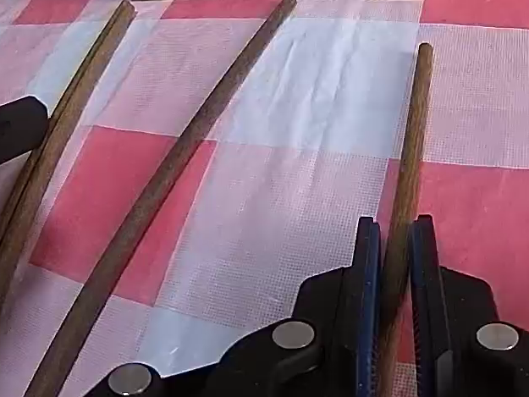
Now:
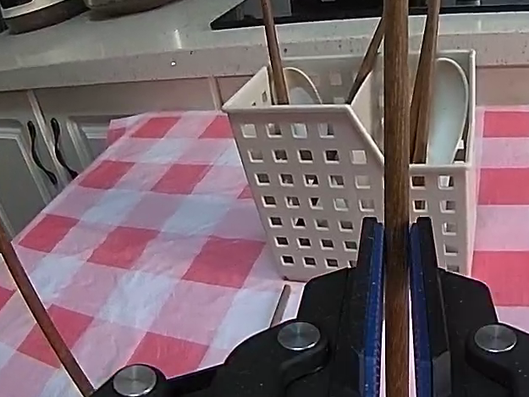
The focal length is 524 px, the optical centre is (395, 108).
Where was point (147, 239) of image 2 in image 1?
out of view
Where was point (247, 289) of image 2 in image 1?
[83, 20]
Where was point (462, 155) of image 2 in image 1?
out of view
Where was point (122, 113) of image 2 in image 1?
out of view
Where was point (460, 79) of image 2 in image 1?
out of view
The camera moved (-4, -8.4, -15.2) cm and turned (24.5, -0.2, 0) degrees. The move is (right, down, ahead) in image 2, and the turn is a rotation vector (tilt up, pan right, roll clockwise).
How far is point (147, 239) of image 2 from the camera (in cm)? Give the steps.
Same point in image 1: out of view, so can't triangulate
Depth by eye ≈ 43.2 cm
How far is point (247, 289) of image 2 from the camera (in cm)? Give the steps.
Same point in image 1: (83, 20)
Lens distortion: too large to triangulate
Depth by eye ≈ 36.9 cm
